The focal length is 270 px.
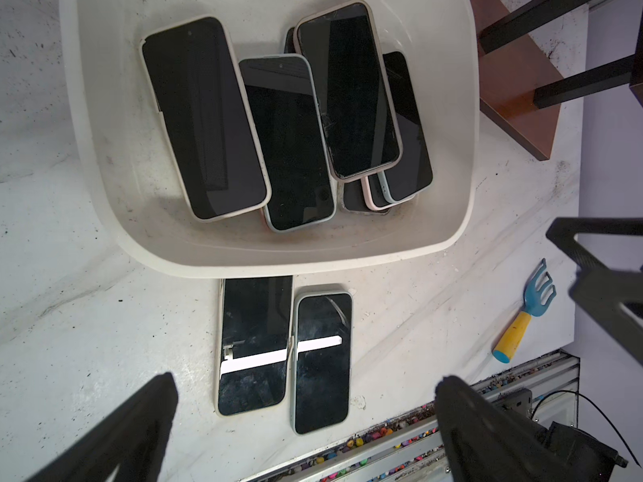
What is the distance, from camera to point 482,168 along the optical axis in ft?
1.464

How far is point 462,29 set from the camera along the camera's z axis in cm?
30.0

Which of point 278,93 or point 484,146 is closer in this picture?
point 278,93

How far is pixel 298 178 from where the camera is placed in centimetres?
25.8

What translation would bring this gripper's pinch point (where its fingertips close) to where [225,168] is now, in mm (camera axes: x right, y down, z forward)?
(-79, -108, 134)

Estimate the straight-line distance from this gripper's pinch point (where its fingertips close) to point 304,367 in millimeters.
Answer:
221

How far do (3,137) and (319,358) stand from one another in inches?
12.80

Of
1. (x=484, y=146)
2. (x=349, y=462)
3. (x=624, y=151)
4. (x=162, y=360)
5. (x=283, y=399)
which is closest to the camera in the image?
(x=162, y=360)

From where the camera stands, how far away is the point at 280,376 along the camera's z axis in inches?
11.26

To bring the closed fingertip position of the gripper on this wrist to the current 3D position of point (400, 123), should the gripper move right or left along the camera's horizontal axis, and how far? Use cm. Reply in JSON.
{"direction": "right", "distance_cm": 9.2}

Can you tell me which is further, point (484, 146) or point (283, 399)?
point (484, 146)

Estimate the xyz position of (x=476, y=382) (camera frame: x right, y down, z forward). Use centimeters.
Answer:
(25.6, 22.0, 46.6)

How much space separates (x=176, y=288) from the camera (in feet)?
0.802

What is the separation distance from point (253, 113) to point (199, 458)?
0.313 meters

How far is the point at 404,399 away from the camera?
1.273 feet

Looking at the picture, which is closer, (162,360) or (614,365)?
(162,360)

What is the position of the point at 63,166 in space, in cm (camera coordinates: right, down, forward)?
(-20.3, -5.5, 20.2)

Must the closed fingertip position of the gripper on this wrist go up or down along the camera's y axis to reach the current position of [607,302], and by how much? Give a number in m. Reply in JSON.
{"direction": "up", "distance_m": 0.025}

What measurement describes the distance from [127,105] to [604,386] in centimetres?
94.0

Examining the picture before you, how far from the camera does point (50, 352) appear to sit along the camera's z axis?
0.671 ft

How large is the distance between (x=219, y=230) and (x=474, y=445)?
23.2cm

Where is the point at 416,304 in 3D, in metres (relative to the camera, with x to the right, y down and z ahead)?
(0.133, 0.084, 0.391)

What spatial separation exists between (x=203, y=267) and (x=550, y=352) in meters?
0.753

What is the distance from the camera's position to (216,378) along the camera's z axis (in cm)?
26.0

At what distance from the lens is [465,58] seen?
30.4 centimetres

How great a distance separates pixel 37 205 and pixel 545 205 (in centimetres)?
73.7

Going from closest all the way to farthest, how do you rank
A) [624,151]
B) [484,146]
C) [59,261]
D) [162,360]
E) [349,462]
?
[59,261] → [162,360] → [349,462] → [484,146] → [624,151]
